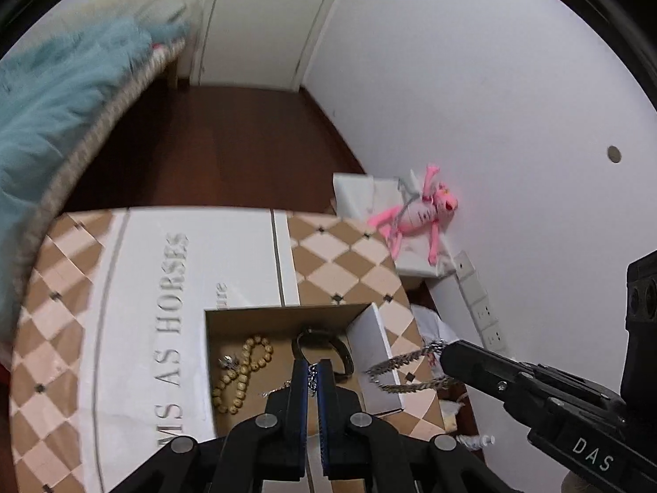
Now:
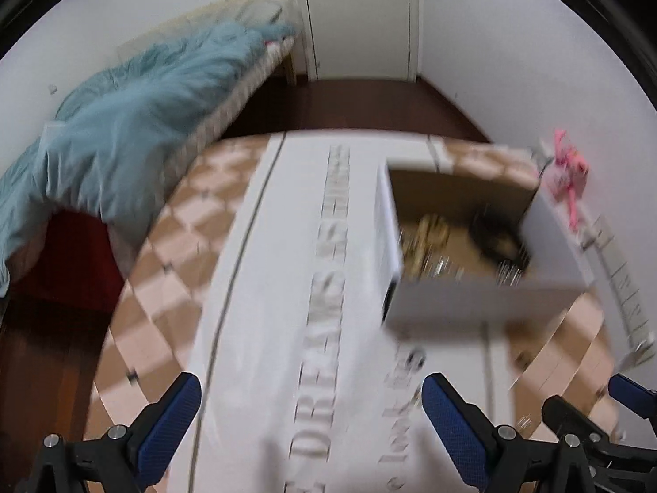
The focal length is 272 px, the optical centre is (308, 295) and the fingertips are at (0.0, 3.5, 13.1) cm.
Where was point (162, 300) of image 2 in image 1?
[44, 422]
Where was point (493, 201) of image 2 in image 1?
[321, 319]
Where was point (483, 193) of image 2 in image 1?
[310, 315]
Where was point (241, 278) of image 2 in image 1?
[100, 402]
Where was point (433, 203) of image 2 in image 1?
[259, 327]
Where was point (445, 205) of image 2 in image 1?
[271, 326]
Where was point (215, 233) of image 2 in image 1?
[69, 356]
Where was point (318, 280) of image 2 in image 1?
[160, 409]
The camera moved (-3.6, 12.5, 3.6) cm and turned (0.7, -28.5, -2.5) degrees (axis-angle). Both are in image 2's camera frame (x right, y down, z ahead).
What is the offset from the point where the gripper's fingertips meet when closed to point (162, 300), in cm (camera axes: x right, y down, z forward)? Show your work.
In image 1: (44, 422)
Lens distortion: too large to triangulate
Depth ≈ 24.2 cm
Right of the camera ≈ -14.6 cm
Down from the camera ≈ 0.4 cm
Offset = (right, down, depth) - fingertips = (-14.6, 0.4, 24.2) - (0.0, 3.5, 13.1) = (-14.6, -3.1, 11.1) cm
Would the fingertips close on that exact spot? no
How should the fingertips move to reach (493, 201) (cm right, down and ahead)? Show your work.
In image 1: (321, 319)
Lens distortion: too large to triangulate
Depth ≈ 21.2 cm
Right of the camera ≈ 18.3 cm
Down from the camera ≈ -9.3 cm
Offset = (right, down, depth) - fingertips = (18.3, -9.3, 21.2) - (0.0, 3.5, 13.1) = (18.3, -12.8, 8.1) cm
Would the fingertips close on that exact spot? no
